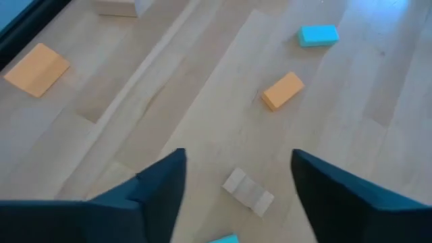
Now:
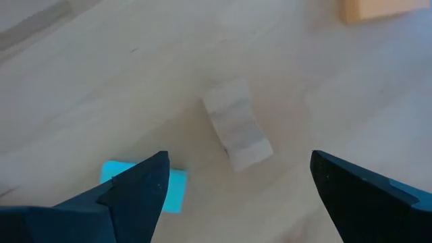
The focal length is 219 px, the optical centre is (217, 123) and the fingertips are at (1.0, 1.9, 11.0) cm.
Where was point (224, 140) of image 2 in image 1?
[245, 203]
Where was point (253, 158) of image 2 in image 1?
[266, 205]
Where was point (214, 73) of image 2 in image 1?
[223, 170]
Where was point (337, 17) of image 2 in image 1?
[267, 109]
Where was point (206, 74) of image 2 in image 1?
[219, 173]
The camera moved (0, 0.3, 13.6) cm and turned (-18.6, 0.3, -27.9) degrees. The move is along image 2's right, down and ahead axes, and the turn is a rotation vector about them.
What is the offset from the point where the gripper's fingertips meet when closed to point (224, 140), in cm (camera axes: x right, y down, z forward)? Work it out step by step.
Match in image 1: (245, 203)
Lens distortion: small
Corrected for the turn = (245, 203) rotated by (18.6, -0.3, 27.9) degrees = (220, 134)
Disparity in y = 134 - 140 = -6 px, too small to triangulate
Depth by eye ≈ 17.7 cm
Right of the camera = (x - centre x) · depth / focal length = (224 - 217) · 17.7 / 219 = 0.6 cm
Down from the camera = (y - centre y) · depth / focal length = (140 - 123) · 17.7 / 219 = 1.4 cm
Offset = (right, down, depth) - fingertips = (0.6, 1.4, 17.7) - (1.0, 1.9, 11.0) = (-0.4, -0.5, 6.7) cm
Between the fingers? no
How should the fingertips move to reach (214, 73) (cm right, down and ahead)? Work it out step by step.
Match in image 1: (223, 170)
Lens distortion: small
Corrected for the turn = (223, 170) rotated by (18.6, -0.3, 27.9) degrees = (216, 98)
Disparity in y = 98 - 73 = 25 px
Pixels from centre = 98 - 123 = -25 px
Depth = (focal length · move down - pixels from centre · move ahead) / disparity = (219 · 0.3 - (-25) · 13.6) / 25 = (65.7 - (-340)) / 25 = 405.7 / 25 = 16.2 cm
Right of the camera = (x - centre x) · depth / focal length = (214 - 217) · 16.2 / 219 = -0.2 cm
Down from the camera = (y - centre y) · depth / focal length = (73 - 123) · 16.2 / 219 = -3.7 cm
Offset = (right, down, depth) - fingertips = (-0.2, -3.7, 16.2) - (1.0, 1.9, 11.0) = (-1.2, -5.6, 5.2) cm
Between the fingers? no
